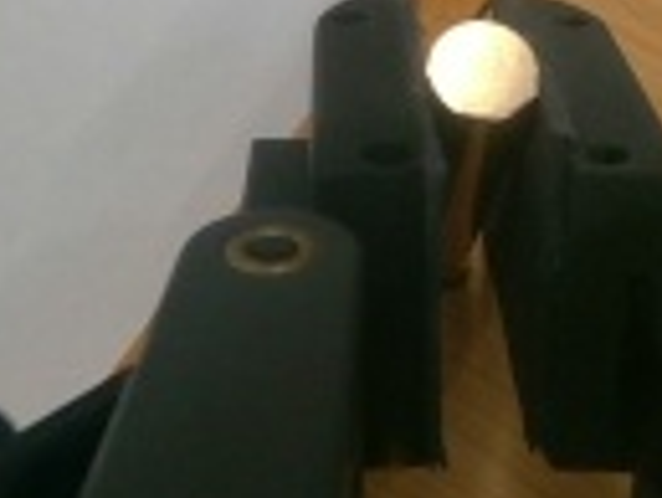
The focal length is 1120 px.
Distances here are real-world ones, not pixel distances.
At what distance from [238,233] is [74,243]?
0.06 m

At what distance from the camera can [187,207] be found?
0.459 ft

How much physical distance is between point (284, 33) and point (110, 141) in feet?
0.09

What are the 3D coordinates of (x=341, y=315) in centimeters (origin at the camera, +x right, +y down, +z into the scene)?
(0.1, 0.4, 7.0)

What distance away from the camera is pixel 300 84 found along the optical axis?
0.478 ft

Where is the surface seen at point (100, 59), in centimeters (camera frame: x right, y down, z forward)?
(-3.0, -2.5, 14.6)

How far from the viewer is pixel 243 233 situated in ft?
0.26

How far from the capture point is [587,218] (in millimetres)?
81

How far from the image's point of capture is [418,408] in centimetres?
8.7

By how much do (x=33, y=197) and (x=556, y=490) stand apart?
7.3 centimetres

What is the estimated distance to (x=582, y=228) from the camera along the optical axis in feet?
0.27

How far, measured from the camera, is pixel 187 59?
0.479 ft

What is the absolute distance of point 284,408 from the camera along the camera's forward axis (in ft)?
0.21

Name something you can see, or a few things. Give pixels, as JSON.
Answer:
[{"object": "brass pin", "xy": [479, 69]}]
